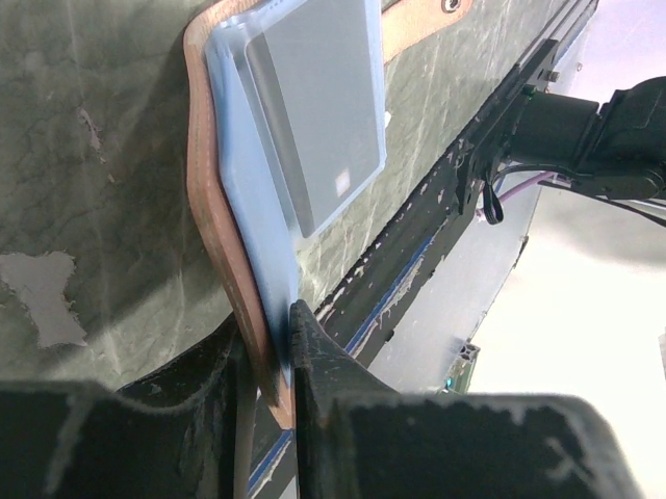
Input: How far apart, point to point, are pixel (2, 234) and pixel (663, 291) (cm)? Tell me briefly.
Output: 108.2 cm or so.
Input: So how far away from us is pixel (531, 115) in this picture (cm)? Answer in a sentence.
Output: The camera is 39.2 cm from pixel (531, 115).
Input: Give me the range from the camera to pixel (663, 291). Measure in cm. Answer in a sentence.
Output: The depth is 91.1 cm.
